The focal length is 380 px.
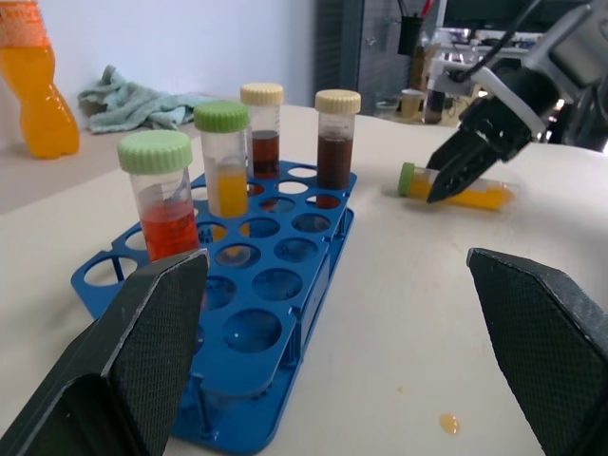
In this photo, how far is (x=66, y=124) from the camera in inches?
19.43

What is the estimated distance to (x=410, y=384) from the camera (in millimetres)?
202

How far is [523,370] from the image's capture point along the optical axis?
0.253 ft

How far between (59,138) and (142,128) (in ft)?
0.460

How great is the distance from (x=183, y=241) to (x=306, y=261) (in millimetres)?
71

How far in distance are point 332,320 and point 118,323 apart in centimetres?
19.2

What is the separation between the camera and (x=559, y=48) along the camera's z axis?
30.7 centimetres

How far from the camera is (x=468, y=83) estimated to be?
0.357 meters

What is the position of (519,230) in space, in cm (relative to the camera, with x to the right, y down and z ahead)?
(20.2, 0.1, 34.9)

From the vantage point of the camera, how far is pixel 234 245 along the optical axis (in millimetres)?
239

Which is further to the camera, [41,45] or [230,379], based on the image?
[41,45]

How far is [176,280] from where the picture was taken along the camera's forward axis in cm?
8.1

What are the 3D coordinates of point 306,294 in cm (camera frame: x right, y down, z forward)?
(0.2, 3.5, 20.1)

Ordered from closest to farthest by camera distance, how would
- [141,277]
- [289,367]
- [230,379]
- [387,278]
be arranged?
[141,277], [230,379], [289,367], [387,278]

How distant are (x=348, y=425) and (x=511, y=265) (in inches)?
5.31

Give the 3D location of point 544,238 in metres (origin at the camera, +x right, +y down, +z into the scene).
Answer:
(0.219, 0.009, 0.337)

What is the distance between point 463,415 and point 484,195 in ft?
0.827

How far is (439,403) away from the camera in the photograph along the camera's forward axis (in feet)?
0.633

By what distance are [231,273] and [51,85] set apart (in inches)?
17.07

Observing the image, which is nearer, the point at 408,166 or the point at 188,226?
the point at 188,226

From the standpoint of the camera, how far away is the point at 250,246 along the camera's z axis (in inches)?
9.41

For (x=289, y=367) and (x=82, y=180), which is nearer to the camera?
(x=289, y=367)

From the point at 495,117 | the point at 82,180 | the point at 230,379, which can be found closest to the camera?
the point at 230,379
